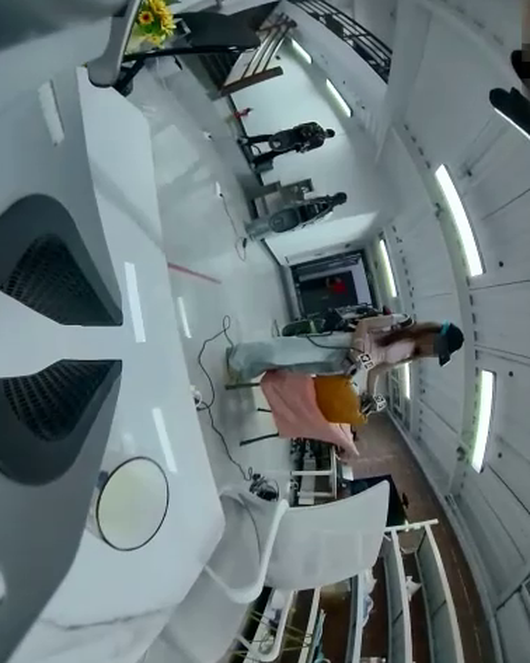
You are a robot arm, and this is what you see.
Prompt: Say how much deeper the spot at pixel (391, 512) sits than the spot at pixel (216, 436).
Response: 1.08m

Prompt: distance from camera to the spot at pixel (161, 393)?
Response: 0.29m

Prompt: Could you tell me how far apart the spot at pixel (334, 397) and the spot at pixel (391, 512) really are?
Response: 2.74m

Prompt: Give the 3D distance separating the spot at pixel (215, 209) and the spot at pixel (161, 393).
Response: 2.14m

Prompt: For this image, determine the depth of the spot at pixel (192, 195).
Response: 1.53m

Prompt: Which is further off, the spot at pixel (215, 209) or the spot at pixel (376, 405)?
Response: The spot at pixel (215, 209)

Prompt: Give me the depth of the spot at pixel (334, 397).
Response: 1.30m

